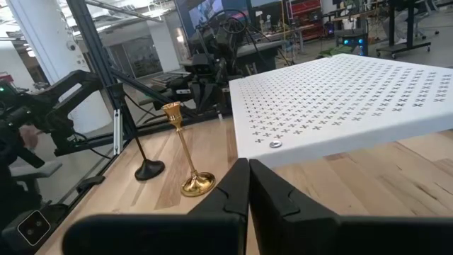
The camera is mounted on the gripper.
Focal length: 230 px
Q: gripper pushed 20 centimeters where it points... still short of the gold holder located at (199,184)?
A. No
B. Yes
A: B
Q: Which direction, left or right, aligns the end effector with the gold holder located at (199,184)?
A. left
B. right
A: A
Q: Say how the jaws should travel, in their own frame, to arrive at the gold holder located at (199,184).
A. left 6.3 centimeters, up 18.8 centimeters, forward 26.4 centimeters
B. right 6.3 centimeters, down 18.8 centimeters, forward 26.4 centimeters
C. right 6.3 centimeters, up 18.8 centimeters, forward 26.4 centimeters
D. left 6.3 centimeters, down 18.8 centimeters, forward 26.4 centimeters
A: D
